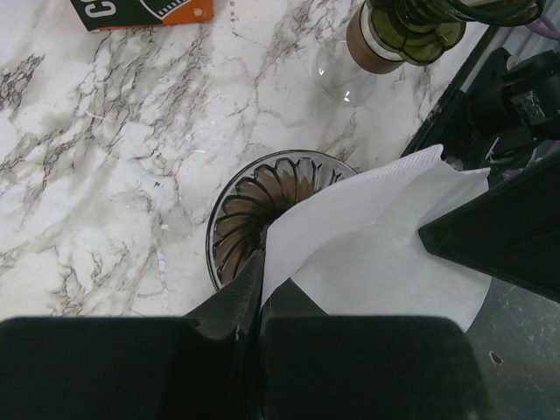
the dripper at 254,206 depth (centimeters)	22
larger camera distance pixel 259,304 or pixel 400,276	pixel 400,276
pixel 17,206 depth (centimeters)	34
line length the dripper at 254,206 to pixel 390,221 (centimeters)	9
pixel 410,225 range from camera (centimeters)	16
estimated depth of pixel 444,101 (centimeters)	46
